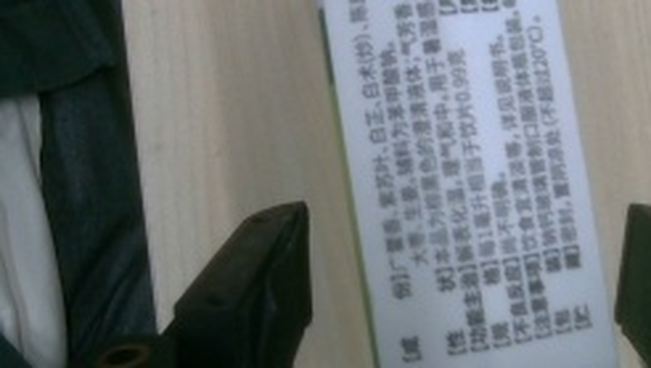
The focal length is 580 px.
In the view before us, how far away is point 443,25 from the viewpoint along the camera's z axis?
2.61 inches

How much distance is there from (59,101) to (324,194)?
14.6 centimetres

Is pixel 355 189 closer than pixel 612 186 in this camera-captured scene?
Yes

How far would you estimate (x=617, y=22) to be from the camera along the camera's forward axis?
0.507 ft

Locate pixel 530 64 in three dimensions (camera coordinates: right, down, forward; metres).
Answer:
(0.024, -0.014, 0.065)

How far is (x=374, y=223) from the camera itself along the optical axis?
6.5 cm

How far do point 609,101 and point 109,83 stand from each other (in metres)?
0.196

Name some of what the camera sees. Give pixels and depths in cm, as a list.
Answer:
- box (475, 215): 6.4 cm

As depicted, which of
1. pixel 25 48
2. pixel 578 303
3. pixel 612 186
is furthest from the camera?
pixel 25 48

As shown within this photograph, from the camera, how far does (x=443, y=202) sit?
0.064 meters

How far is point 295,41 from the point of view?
0.532 ft

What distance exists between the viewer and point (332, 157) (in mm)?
160

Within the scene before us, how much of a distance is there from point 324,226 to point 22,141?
0.150m

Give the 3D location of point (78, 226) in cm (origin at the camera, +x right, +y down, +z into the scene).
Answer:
(-10.1, 1.8, 25.5)

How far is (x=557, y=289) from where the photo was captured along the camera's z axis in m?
0.062

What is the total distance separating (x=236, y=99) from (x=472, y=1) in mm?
105

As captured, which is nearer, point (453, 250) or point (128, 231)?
point (453, 250)

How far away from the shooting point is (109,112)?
0.255 metres
